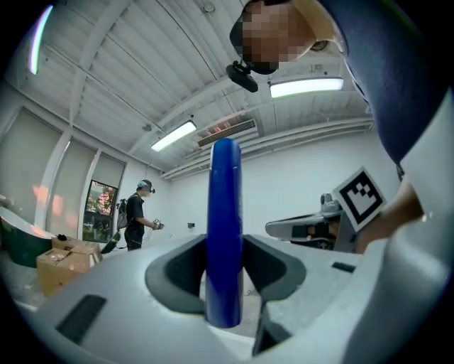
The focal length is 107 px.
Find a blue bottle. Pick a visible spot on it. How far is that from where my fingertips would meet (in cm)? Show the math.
Where the fingertips would meet: pixel (234, 230), depth ≈ 11.0 cm
Blue bottle: pixel (223, 235), depth ≈ 7.3 cm
Ahead = object depth − fingertip depth = 7.3 − 11.0 = -3.7 cm
Right of the fingertips ≈ -1.0 cm
Down from the fingertips ≈ -1.4 cm
Straight-line distance = √(ahead² + right² + down²) = √((-3.7)² + (-1.0)² + (-1.4)²) = 4.1 cm
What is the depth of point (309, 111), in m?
1.61
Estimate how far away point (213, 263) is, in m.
0.07
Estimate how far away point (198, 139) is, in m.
2.37
